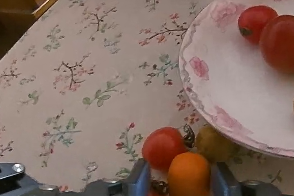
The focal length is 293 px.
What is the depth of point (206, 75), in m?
0.207
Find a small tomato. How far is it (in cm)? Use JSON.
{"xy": [256, 23], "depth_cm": 21.4}
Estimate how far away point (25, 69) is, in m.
0.320
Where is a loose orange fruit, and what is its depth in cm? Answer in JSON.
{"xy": [189, 179], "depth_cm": 13.3}
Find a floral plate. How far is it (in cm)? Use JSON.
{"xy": [197, 64], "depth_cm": 21.1}
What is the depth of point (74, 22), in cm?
35.3
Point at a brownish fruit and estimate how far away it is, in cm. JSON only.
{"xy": [215, 148], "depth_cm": 17.4}
